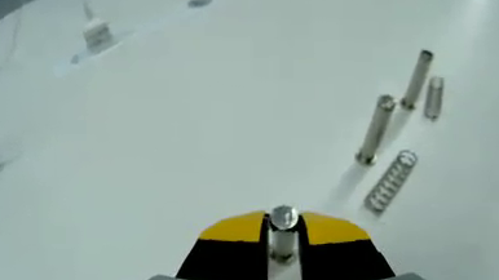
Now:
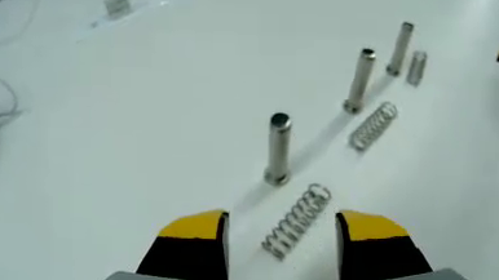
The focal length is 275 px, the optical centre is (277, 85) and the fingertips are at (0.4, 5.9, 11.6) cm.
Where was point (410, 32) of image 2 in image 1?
[429, 62]
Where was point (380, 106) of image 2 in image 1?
[398, 155]
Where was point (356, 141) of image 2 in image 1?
[374, 202]
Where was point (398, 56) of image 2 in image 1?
[415, 88]
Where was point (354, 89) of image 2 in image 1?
[370, 140]
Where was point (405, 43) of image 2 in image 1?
[423, 74]
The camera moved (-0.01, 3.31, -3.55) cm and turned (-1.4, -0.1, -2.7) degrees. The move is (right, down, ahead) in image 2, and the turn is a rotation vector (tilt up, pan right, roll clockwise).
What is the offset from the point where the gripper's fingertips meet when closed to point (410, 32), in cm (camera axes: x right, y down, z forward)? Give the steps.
Match in image 1: (429, 62)
Lens distortion: too large to triangulate
Depth ≈ 23.7 cm
Right of the camera ≈ 12.7 cm
Down from the camera ≈ -5.0 cm
Offset = (right, down, depth) - fingertips = (12.7, -5.0, 23.7) - (0.4, 5.9, 11.6) = (12.3, -10.9, 12.1) cm
Would closing now pinch that exact spot? no
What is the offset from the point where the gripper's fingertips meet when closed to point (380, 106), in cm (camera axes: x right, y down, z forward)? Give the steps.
Match in image 1: (398, 155)
Lens distortion: too large to triangulate
Depth ≈ 22.4 cm
Right of the camera ≈ 8.9 cm
Down from the camera ≈ 1.8 cm
Offset = (right, down, depth) - fingertips = (8.9, 1.8, 22.4) - (0.4, 5.9, 11.6) = (8.5, -4.1, 10.8) cm
Would closing now pinch that exact spot? no
